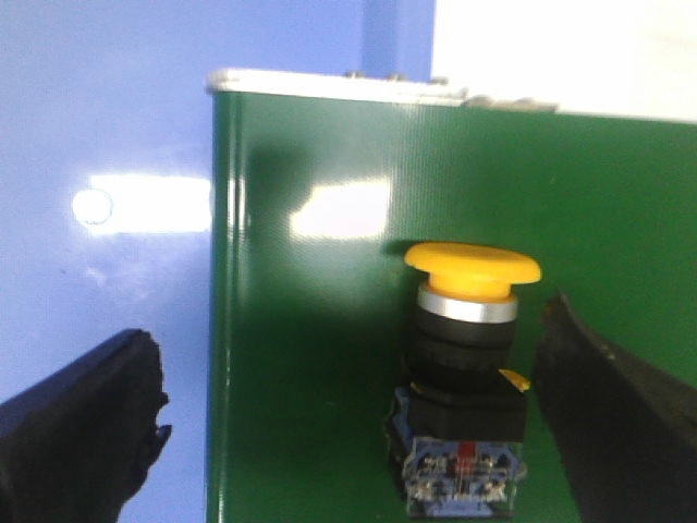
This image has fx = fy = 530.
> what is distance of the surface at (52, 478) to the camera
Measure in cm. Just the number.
7.4
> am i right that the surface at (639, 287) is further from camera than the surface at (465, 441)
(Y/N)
Y
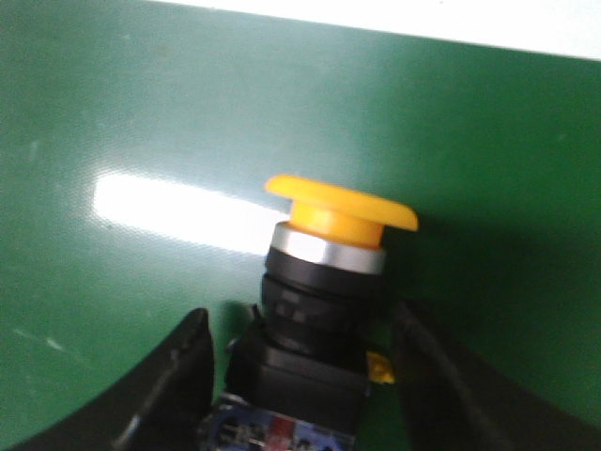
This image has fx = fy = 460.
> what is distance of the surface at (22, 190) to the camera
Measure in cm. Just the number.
14.6
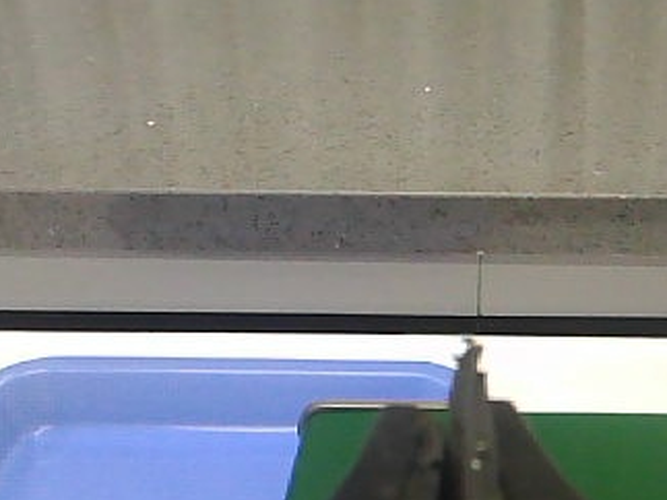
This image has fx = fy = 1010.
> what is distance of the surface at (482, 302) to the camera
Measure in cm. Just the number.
60.9
